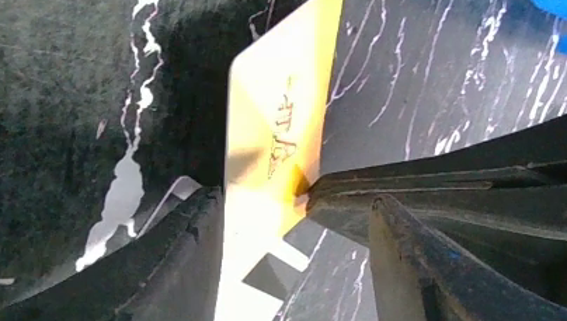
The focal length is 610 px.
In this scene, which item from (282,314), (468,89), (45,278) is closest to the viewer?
(45,278)

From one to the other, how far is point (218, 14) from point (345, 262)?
0.461ft

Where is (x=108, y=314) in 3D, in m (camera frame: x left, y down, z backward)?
(0.021, 0.019, -0.076)

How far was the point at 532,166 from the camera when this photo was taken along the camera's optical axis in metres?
0.168

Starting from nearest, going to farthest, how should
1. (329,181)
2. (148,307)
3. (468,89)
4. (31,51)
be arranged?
(148,307) < (31,51) < (329,181) < (468,89)

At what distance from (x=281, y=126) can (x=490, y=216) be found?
63 mm

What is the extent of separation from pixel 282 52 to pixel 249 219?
5.2cm

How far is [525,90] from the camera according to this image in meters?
0.340

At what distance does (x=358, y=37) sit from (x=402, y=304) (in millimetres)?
111

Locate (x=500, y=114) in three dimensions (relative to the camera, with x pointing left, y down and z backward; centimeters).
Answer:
(-11.8, -2.5, -32.5)

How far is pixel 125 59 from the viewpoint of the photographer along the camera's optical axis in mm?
126

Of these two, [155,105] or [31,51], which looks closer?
[31,51]

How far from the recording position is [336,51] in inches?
7.13

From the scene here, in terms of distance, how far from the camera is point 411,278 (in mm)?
91

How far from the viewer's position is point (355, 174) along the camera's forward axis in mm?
190

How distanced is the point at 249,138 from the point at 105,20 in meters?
0.049

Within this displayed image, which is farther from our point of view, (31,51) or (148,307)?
(31,51)

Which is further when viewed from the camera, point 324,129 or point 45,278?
point 324,129

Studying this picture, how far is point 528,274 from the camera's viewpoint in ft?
0.604

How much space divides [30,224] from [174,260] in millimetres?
43

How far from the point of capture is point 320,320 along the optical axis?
0.836 ft

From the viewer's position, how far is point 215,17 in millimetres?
140

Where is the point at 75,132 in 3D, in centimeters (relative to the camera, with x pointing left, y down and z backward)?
(4.2, -0.6, -12.5)
